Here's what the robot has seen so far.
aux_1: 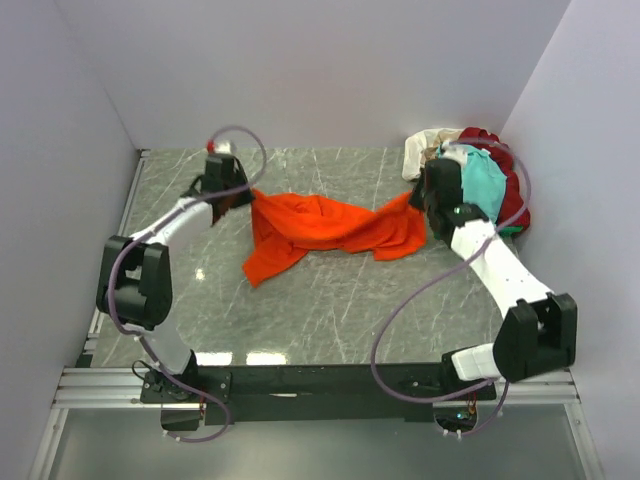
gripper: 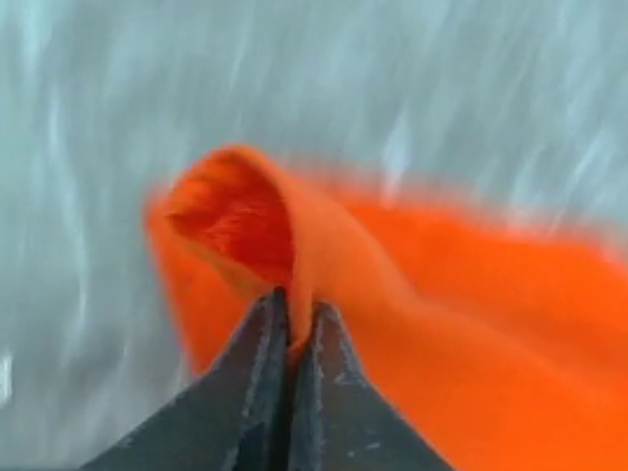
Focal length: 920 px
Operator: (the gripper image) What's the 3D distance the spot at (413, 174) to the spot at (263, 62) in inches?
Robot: Around 3.0 inches, point to point.
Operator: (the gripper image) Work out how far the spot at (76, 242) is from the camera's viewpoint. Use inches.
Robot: Close to 12.6 inches.
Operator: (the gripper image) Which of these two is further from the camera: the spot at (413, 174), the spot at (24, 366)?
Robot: The spot at (413, 174) lies farther out.
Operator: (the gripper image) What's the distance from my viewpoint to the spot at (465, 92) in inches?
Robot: Estimated at 15.1 inches.
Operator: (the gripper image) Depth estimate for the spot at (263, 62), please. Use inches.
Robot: I'd estimate 13.8 inches.
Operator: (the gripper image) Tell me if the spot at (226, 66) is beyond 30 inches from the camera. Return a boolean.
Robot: False
